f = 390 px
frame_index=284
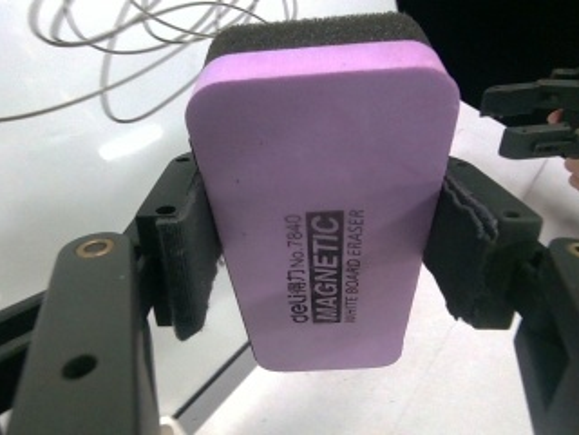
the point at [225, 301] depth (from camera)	19.0 centimeters
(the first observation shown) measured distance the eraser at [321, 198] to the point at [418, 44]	3.8 centimeters
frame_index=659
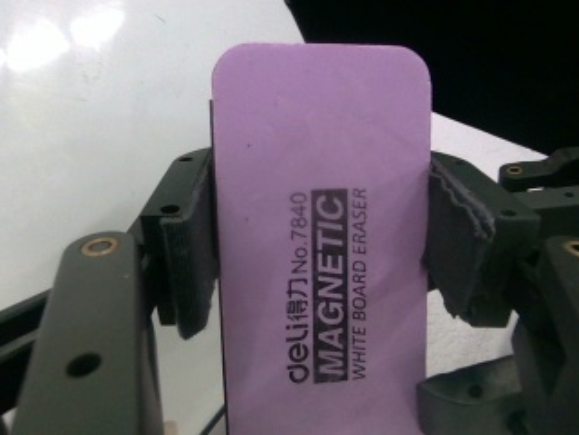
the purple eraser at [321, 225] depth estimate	10.0 centimeters
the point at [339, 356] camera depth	10.2 centimeters
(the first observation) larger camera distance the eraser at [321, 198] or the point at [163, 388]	the point at [163, 388]
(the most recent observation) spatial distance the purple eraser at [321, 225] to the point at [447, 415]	5.3 centimeters
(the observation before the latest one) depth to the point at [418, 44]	7.9 centimeters
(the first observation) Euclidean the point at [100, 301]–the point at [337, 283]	6.4 centimeters
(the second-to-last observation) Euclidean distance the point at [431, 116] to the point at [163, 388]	15.5 centimeters
